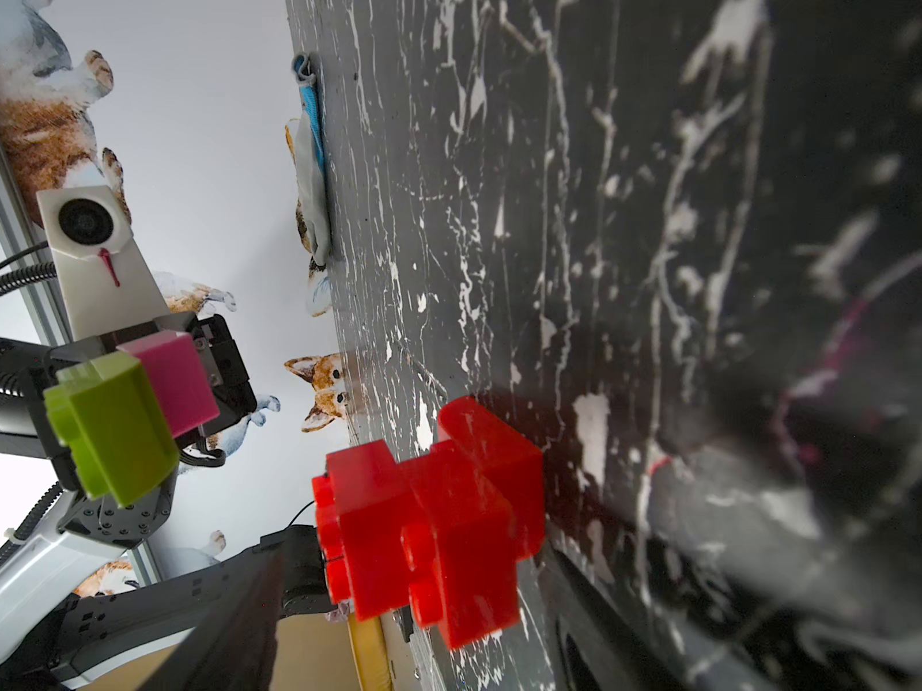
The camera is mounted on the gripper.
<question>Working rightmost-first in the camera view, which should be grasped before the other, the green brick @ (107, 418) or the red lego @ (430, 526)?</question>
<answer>the red lego</answer>
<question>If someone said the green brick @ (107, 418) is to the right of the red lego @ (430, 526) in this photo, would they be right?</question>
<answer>no</answer>
